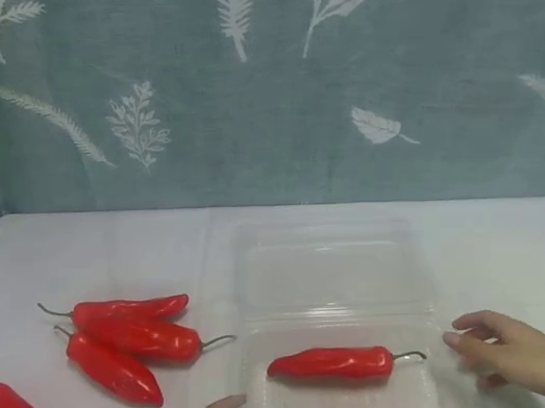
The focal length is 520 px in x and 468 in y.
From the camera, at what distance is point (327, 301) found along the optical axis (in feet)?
1.939

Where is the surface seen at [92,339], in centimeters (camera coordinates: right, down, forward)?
(-18.8, 15.7, 54.3)

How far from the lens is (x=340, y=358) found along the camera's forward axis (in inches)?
21.12

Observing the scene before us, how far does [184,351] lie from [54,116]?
34.6 cm

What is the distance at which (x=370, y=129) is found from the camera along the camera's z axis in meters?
0.652

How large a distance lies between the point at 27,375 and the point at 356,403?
0.338 m

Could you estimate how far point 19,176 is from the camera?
70.7 centimetres

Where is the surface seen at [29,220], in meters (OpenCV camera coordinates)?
(-0.344, 0.026, 0.737)

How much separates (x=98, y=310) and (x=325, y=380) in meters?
0.258

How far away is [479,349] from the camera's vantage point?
1.548 feet

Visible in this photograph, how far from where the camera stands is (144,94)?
1.972 ft

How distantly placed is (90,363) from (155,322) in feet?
0.251

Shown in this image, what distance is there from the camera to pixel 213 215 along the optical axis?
71.7cm

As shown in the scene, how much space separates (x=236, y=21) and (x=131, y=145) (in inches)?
9.12

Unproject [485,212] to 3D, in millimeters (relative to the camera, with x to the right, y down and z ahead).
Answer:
(295, 12, 710)

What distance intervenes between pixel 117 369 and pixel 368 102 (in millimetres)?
434

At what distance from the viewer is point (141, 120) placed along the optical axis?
629 millimetres

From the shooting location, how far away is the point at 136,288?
0.613 metres
